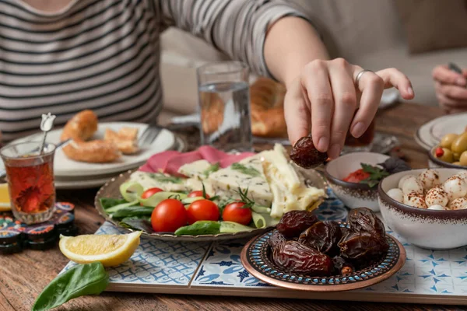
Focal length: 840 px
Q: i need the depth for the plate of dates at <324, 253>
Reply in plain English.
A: Along the camera's viewing axis, the plate of dates at <324, 253> is 68.8 centimeters out.
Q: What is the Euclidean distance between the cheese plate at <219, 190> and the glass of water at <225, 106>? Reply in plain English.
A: The segment joining the cheese plate at <219, 190> and the glass of water at <225, 106> has a length of 19.9 centimeters.
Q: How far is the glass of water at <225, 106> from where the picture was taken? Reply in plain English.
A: Relative to the camera, the glass of water at <225, 106> sits at a depth of 100.0 centimeters.
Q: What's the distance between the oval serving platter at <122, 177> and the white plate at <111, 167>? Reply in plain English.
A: The oval serving platter at <122, 177> and the white plate at <111, 167> sit about 3.8 centimeters from each other.
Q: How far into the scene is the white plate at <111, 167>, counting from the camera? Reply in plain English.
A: The camera is separated from the white plate at <111, 167> by 91.4 centimeters.
